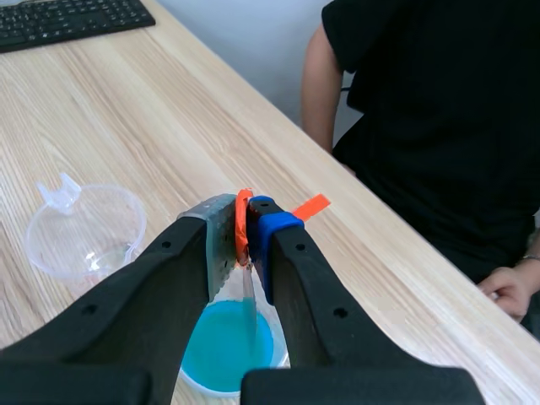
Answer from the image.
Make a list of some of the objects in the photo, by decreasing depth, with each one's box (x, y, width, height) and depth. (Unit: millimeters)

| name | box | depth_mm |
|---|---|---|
| clear plastic cup | [24, 173, 122, 125] | 362 |
| cup with blue liquid | [180, 267, 109, 130] | 299 |

